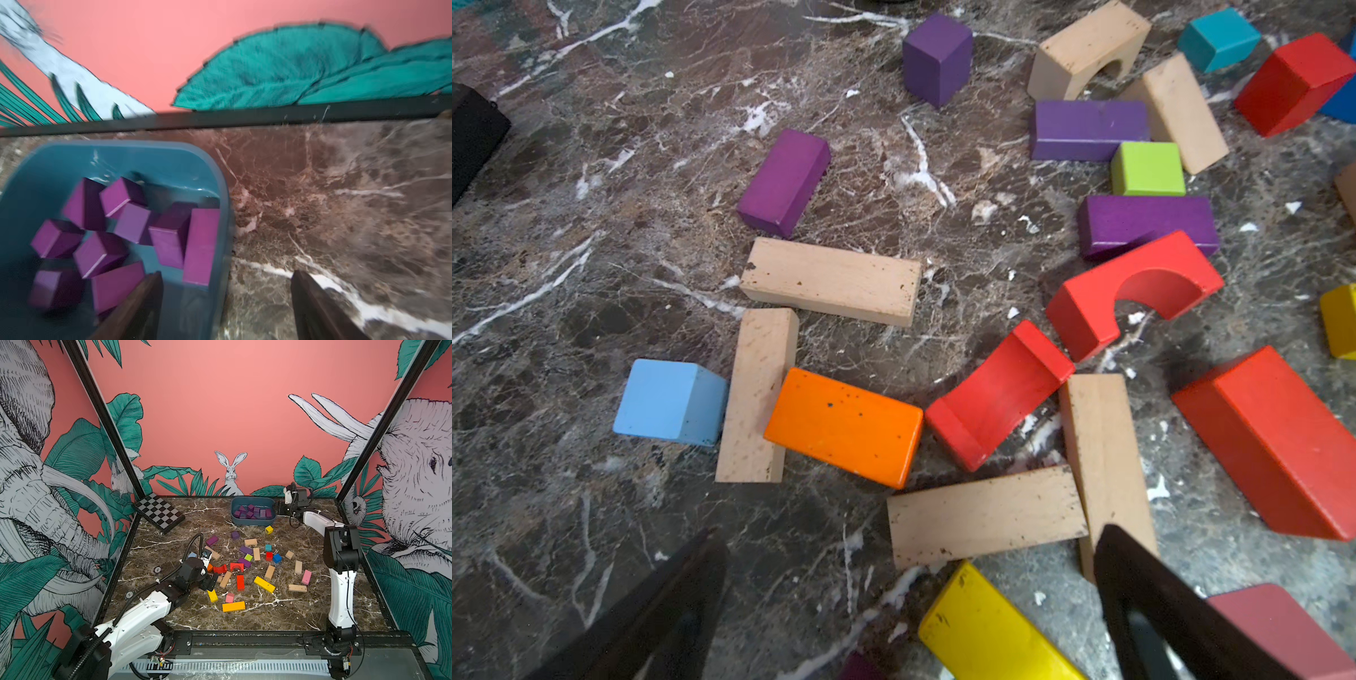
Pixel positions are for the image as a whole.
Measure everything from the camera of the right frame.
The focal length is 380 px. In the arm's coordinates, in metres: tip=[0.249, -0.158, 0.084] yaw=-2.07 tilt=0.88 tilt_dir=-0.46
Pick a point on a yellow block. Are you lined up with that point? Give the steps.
Yellow block: pixel (985, 633)
Where the gripper would land if lowered vertically: (916, 530)
Gap right in the image ≈ 0.025 m
Gap up in the image ≈ -0.031 m
Image right, in the arm's axes = (cos(yaw), sin(yaw)) = (cos(-2.07), sin(-2.07)) = (-0.479, -0.878)
Image up, in the arm's axes = (-sin(yaw), cos(yaw)) = (0.878, -0.479)
Move = gap right × image right + gap up × image up = 0.025 × (-0.479, -0.878) + (-0.031) × (0.878, -0.479) = (-0.039, -0.007) m
Target = tip + move = (0.249, -0.158) + (-0.039, -0.007) = (0.210, -0.165) m
Distance to move = √((-0.039)² + (-0.007)²) = 0.040 m
Lined up (within 0.02 m)? 0.040 ≥ 0.02, so no
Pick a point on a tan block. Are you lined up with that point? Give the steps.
Tan block: pixel (985, 515)
Where the gripper would land if lowered vertically: (916, 530)
Gap right in the image ≈ 0.028 m
Gap up in the image ≈ 0.005 m
Image right, in the arm's axes = (cos(yaw), sin(yaw)) = (cos(-2.07), sin(-2.07)) = (-0.479, -0.878)
Image up, in the arm's axes = (-sin(yaw), cos(yaw)) = (0.878, -0.479)
Move = gap right × image right + gap up × image up = 0.028 × (-0.479, -0.878) + 0.005 × (0.878, -0.479) = (-0.009, -0.027) m
Target = tip + move = (0.249, -0.158) + (-0.009, -0.027) = (0.240, -0.185) m
Distance to move = √((-0.009)² + (-0.027)²) = 0.028 m
Lined up (within 0.02 m)? 0.028 ≥ 0.02, so no
